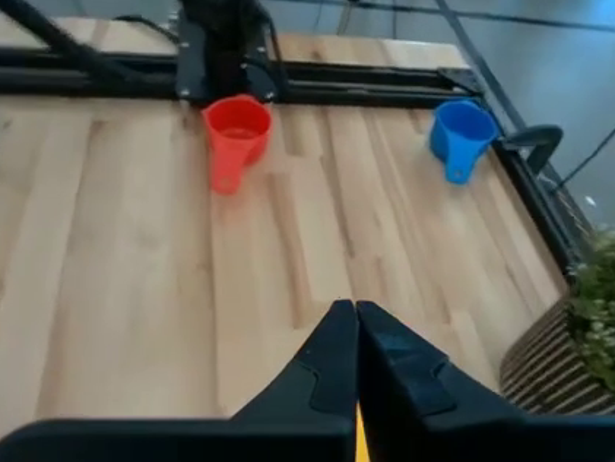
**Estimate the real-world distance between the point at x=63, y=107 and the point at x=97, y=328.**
12.2 inches

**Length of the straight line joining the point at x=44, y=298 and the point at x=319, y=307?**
9.8 inches

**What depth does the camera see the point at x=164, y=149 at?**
22.1 inches

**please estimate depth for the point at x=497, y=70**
100.7 inches

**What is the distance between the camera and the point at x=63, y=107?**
22.8 inches

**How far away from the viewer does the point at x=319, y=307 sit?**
18.1 inches

